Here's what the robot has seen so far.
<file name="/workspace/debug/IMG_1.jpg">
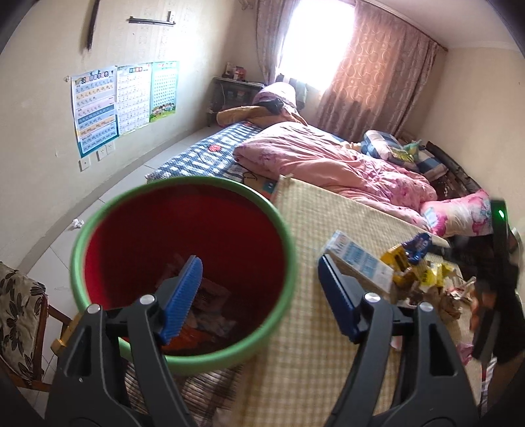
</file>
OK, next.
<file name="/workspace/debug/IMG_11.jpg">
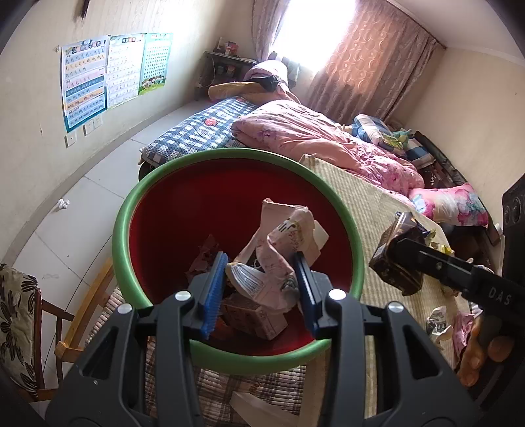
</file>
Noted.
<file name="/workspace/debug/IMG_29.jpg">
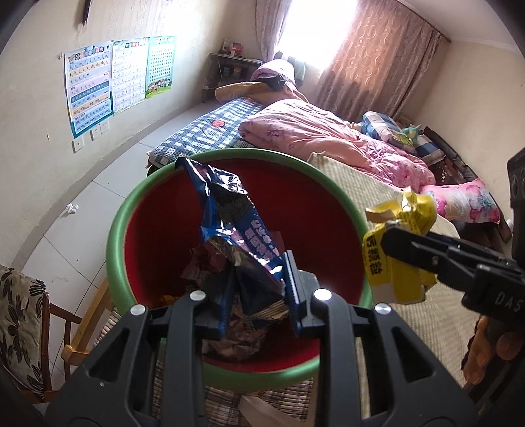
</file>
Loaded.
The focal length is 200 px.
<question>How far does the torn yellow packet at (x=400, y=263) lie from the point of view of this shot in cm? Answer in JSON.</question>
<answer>{"value_cm": 10.1}</answer>
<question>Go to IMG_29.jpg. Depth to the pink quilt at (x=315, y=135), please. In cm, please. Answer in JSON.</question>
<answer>{"value_cm": 94.2}</answer>
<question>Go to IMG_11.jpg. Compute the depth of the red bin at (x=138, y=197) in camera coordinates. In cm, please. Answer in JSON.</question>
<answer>{"value_cm": 15.1}</answer>
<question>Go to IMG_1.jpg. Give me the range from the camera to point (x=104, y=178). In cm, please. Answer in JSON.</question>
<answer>{"value_cm": 120.9}</answer>
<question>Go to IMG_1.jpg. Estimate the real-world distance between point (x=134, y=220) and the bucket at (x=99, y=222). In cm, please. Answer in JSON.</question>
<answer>{"value_cm": 5.8}</answer>
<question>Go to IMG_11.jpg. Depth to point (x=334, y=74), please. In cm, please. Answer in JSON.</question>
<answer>{"value_cm": 208.9}</answer>
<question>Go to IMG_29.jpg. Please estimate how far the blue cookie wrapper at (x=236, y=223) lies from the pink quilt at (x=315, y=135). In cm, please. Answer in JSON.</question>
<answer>{"value_cm": 94.7}</answer>
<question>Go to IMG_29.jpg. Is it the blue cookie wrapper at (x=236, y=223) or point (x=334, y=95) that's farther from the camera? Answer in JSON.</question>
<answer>{"value": "point (x=334, y=95)"}</answer>
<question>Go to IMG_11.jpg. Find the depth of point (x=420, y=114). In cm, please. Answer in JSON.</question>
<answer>{"value_cm": 190.3}</answer>
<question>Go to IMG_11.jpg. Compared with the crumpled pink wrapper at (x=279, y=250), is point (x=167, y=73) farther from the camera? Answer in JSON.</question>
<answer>{"value": true}</answer>
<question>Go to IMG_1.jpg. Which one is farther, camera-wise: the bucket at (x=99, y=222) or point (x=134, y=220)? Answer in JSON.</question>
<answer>{"value": "point (x=134, y=220)"}</answer>
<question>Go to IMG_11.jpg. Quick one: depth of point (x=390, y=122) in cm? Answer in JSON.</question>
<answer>{"value_cm": 222.5}</answer>
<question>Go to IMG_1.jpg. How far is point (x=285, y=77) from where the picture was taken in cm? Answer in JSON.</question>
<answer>{"value_cm": 227.7}</answer>
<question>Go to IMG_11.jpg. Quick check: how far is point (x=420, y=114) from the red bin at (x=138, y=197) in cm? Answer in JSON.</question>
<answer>{"value_cm": 313.2}</answer>
